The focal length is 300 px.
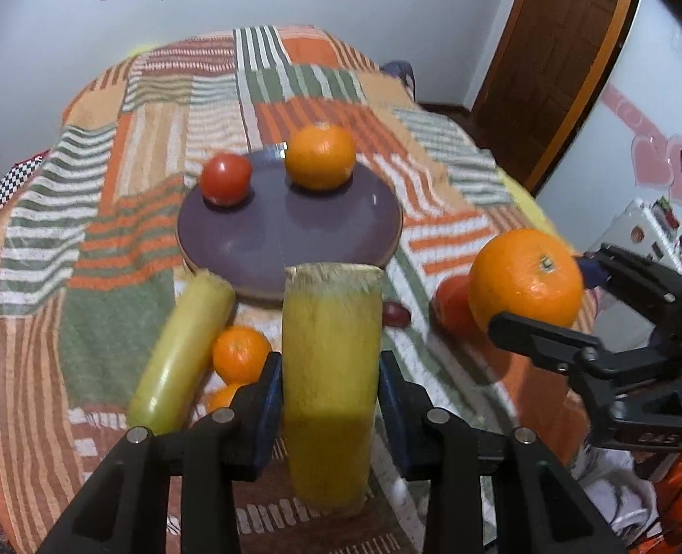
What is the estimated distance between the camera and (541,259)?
0.373ft

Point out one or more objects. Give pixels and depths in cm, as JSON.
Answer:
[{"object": "yellow corn cob", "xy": [329, 379], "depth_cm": 9.6}, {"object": "purple plate", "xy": [279, 244], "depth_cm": 23.3}, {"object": "reddish fruit", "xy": [452, 306], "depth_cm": 18.5}, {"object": "tomato", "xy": [226, 179], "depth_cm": 22.4}, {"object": "patchwork tablecloth", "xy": [106, 244], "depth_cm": 20.8}]

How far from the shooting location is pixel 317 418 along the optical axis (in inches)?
3.70

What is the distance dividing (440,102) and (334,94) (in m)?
1.851

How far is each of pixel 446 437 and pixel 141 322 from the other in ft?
0.660

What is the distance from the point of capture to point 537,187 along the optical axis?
1.104 metres

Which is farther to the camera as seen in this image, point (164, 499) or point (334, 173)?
point (334, 173)

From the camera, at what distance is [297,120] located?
0.358 meters

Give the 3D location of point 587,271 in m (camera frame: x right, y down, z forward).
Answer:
(0.144, -0.004, 0.128)

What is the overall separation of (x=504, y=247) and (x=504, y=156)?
211.7 centimetres

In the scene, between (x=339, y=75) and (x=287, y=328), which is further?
(x=339, y=75)

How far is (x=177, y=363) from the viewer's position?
0.139 meters

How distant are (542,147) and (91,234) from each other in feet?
6.949

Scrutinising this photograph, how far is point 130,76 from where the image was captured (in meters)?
0.318

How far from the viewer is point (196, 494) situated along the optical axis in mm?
45

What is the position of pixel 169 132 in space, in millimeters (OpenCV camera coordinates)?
(-205, -177, 282)

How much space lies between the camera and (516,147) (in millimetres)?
1620

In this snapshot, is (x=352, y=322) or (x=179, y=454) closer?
(x=179, y=454)
